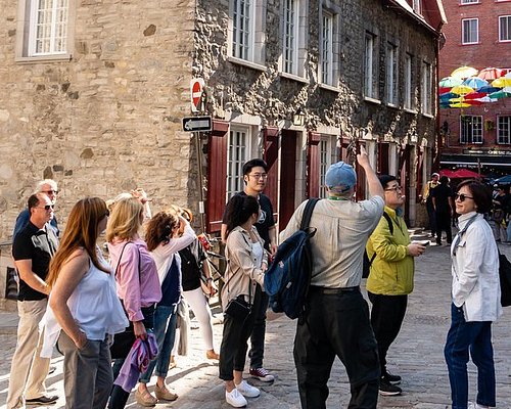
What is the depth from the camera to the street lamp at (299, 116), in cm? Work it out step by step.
Edges: (300, 107), (299, 126)
Physical size across the line of sight ~ 39.4 cm
Size in the image = sqrt((300 - 299)**2 + (126 - 107)**2) = 19 px
Focal length ~ 630 px
Depth = focal length * physical size / size in the image = 630 * 39.4 / 19 = 1306.4 cm
